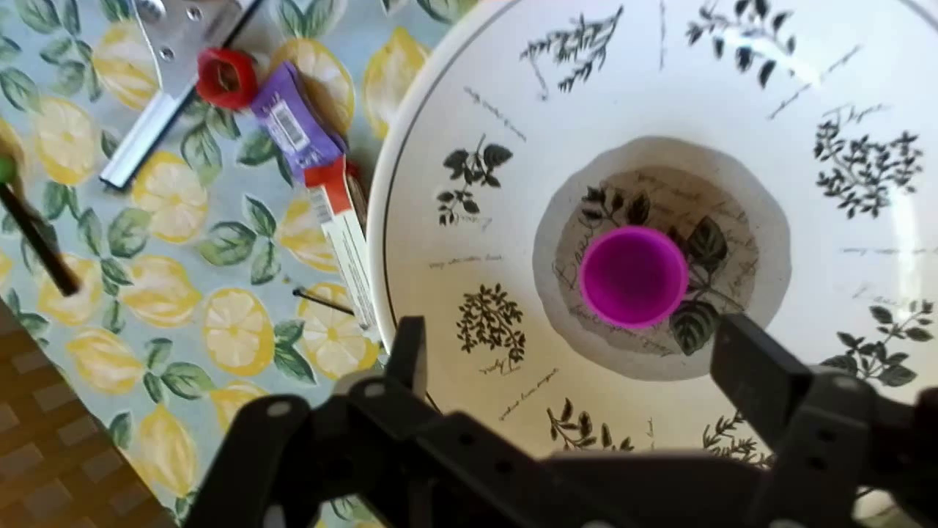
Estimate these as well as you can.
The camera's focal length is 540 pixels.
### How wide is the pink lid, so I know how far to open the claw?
Edge to edge, the pink lid spans 6.3 centimetres.

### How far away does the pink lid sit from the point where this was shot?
The pink lid lies at roughly 32.4 centimetres from the camera.

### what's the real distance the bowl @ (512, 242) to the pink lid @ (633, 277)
The 3D distance between the bowl and the pink lid comes to 8.0 centimetres.

